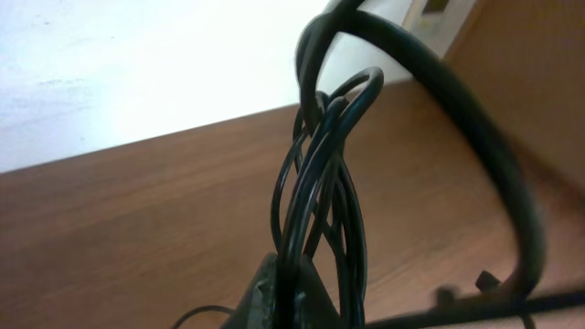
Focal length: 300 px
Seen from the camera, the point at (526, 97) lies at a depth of 0.72 m.
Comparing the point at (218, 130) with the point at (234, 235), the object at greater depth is the point at (218, 130).
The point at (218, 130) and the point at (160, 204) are 0.19 m apart.
